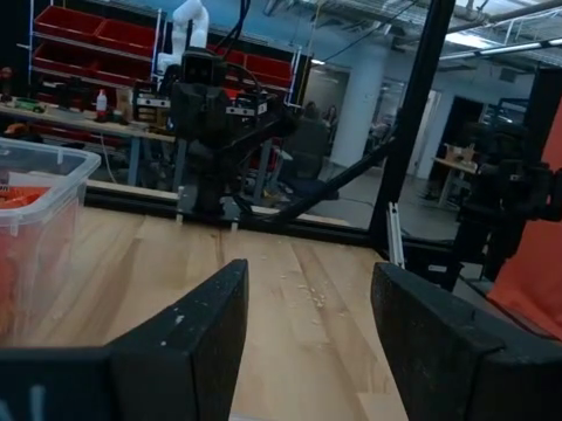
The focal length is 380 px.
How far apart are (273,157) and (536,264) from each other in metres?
2.332

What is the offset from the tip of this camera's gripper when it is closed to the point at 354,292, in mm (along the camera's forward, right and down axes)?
(490, 106, 111)

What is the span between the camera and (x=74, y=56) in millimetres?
3915

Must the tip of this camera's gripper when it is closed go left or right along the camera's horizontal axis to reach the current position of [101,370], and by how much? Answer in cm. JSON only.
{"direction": "left", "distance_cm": 2.6}

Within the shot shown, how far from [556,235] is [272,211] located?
2689 millimetres

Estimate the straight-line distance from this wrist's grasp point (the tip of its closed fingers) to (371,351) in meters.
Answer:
0.391

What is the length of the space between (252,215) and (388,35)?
551.4 centimetres

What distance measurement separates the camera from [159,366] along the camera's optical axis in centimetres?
4.8

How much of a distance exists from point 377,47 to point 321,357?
5744 mm

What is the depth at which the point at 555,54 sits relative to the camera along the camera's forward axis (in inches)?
204.70

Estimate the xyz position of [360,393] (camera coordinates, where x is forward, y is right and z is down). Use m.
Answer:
(0.380, 0.080, 0.186)

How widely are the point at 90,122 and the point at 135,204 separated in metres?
2.357

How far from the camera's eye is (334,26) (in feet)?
17.580

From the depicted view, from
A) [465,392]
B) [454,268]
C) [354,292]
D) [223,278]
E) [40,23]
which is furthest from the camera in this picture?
[40,23]

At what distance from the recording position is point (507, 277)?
9.998ft

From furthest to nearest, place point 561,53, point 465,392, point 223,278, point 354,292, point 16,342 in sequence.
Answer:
point 561,53 > point 354,292 > point 16,342 > point 223,278 > point 465,392

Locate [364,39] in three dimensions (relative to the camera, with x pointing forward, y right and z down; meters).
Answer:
(5.403, 1.191, -2.446)

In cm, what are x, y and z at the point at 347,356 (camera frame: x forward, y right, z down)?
(43.7, 7.7, 16.9)

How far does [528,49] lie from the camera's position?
5096 millimetres

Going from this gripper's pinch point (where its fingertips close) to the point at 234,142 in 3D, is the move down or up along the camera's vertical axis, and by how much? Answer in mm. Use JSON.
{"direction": "up", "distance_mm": 148}

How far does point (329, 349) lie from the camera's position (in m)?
0.442

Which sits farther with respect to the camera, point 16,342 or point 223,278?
point 16,342

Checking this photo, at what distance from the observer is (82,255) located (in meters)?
0.528

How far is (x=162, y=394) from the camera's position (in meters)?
0.046

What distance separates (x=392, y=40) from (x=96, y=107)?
423.2 cm

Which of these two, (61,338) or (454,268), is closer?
(61,338)

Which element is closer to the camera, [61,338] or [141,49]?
[61,338]
